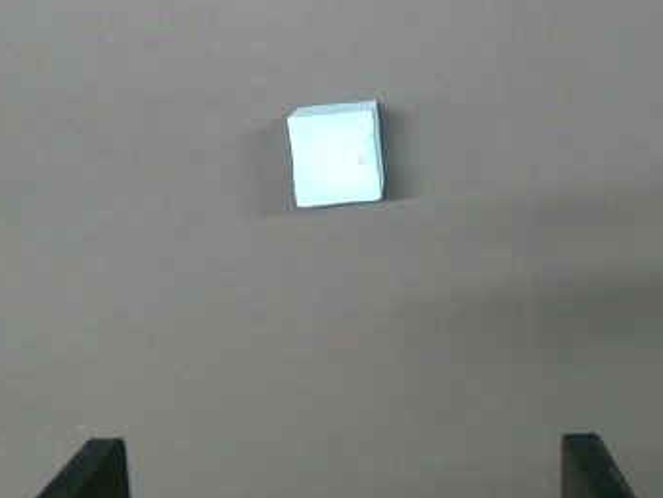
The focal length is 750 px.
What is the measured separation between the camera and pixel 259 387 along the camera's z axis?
0.618 meters

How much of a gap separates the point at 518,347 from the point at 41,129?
40.4cm

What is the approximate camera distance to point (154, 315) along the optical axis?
2.001ft

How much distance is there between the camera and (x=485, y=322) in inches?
22.82

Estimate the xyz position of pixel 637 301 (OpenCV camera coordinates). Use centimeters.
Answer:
(23.7, 4.1, 56.1)

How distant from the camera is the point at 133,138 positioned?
57.0 centimetres

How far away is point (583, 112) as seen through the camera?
1.723ft

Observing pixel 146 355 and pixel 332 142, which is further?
pixel 146 355

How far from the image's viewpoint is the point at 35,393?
0.642 m

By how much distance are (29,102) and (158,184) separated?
11.3 centimetres

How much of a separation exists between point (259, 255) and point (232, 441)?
16.4 cm

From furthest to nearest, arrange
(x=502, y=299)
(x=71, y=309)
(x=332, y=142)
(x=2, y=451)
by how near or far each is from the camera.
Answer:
(x=2, y=451) > (x=71, y=309) > (x=502, y=299) > (x=332, y=142)

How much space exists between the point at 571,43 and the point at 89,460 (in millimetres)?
466

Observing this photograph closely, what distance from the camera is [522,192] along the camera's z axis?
21.55 inches

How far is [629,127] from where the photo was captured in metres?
0.524

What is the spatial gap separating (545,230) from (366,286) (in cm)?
14.4

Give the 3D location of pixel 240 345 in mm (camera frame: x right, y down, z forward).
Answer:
(-72, 77, 609)

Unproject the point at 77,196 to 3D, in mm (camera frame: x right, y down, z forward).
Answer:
(-195, -41, 588)

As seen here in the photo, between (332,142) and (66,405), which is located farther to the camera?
(66,405)

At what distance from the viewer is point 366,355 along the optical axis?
59.9cm

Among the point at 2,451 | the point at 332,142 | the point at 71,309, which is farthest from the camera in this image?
the point at 2,451

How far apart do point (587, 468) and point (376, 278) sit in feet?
1.467

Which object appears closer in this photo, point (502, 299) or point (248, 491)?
point (502, 299)
